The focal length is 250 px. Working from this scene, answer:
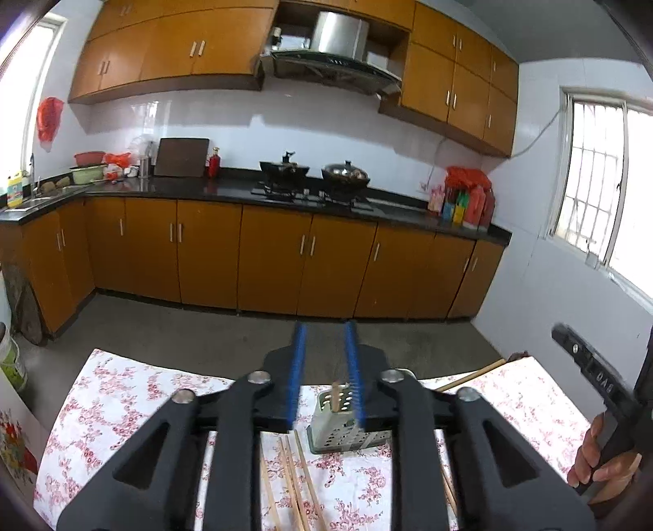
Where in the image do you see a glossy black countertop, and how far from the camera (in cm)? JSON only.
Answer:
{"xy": [228, 190], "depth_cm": 132.7}

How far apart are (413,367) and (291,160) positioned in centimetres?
160.1

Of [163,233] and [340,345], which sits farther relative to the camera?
[340,345]

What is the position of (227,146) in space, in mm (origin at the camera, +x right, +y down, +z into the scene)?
(-699, -848, 1564)

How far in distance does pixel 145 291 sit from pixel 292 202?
1112mm

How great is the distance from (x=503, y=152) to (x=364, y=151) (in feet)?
3.868

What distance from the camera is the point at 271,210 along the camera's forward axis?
50.12 inches

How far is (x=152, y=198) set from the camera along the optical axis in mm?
1107

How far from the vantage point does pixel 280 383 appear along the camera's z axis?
3.32 inches

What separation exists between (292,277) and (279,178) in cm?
58.9

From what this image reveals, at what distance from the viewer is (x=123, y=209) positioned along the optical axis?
108.7 centimetres

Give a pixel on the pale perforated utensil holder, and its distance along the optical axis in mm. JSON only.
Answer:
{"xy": [346, 425], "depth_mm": 267}

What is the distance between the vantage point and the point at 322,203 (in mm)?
1382

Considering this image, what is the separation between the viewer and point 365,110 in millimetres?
1607

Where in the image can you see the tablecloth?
[122, 404]

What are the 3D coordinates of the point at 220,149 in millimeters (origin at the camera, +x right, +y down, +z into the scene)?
(-755, -831, 1561)

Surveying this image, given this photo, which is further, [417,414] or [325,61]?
[325,61]

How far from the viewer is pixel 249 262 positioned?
4.508 ft

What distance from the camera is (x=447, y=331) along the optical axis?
69.34 inches

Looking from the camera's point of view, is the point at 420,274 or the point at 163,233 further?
the point at 420,274

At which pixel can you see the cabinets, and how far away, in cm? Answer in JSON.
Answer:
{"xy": [277, 257], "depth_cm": 138.8}
